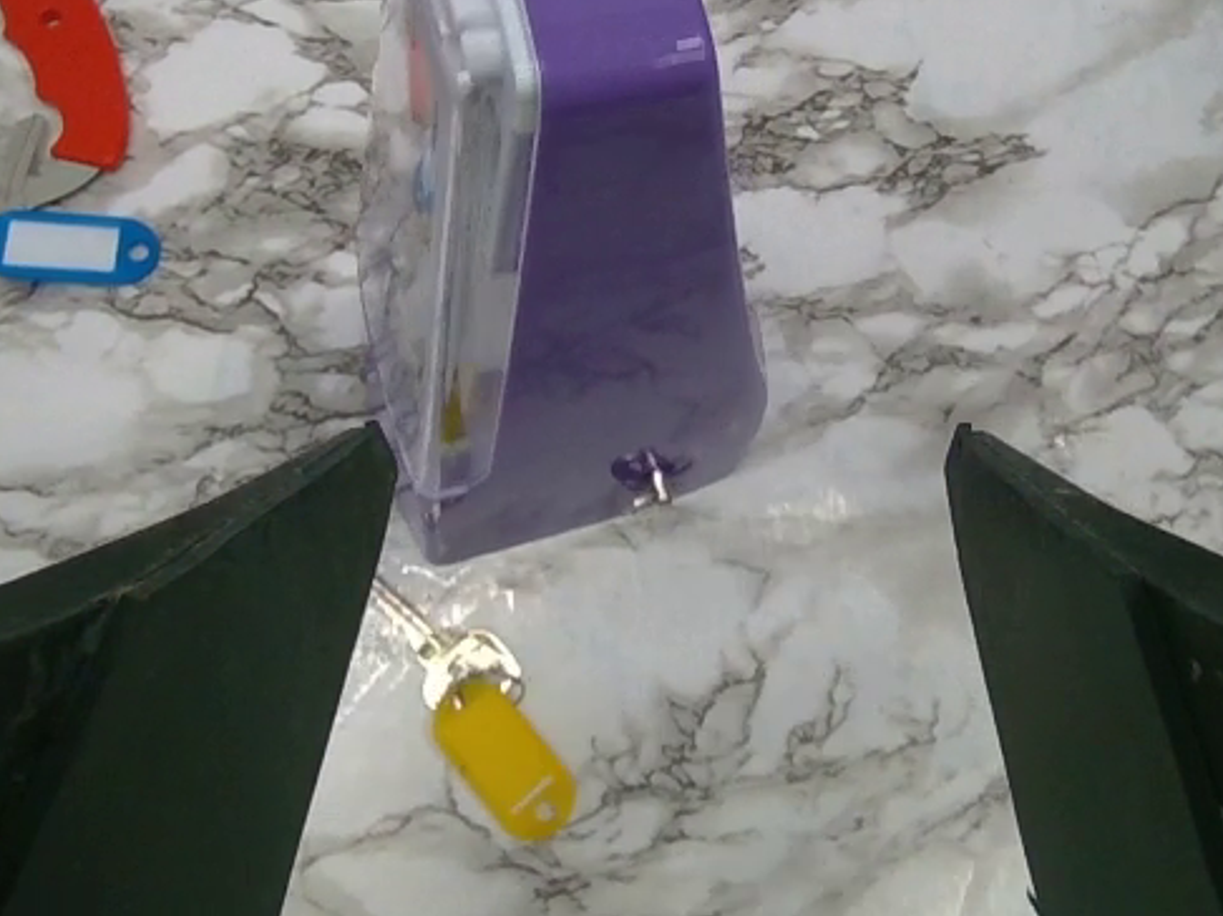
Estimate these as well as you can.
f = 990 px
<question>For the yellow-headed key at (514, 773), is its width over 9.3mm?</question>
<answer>Yes</answer>
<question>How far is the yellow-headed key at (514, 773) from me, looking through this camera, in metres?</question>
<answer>0.273m</answer>
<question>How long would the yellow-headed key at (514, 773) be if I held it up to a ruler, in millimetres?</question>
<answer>49mm</answer>
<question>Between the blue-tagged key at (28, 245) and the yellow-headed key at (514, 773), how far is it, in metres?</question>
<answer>0.214m</answer>
